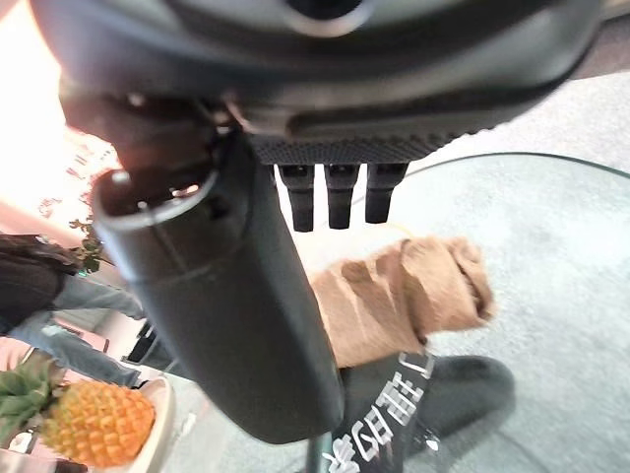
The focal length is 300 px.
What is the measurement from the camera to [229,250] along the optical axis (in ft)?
0.22

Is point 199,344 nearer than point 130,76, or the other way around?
point 130,76

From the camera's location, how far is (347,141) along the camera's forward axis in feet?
0.21

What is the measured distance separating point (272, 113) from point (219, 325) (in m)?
0.05

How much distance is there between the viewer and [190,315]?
2.81 inches

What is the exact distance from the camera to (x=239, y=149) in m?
0.06

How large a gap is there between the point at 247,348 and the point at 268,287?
2.0 cm

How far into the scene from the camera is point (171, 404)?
42.6 centimetres

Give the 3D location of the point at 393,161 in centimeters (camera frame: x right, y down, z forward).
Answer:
(1.9, -2.1, 7.4)

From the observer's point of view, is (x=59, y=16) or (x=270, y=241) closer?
(x=59, y=16)

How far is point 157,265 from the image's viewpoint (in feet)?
0.20

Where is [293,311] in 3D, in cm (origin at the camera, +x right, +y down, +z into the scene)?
(-0.6, 1.9, 8.6)

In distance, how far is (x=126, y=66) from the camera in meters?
0.05

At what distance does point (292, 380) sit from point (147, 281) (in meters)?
0.06

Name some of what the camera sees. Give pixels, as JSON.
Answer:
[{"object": "cream bowl", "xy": [158, 425]}, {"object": "green crown", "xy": [27, 395]}]

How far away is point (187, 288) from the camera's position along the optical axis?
67 millimetres

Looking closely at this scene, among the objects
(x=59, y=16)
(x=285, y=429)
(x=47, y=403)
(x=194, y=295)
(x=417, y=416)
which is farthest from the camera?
(x=47, y=403)

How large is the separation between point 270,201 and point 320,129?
0.02 metres
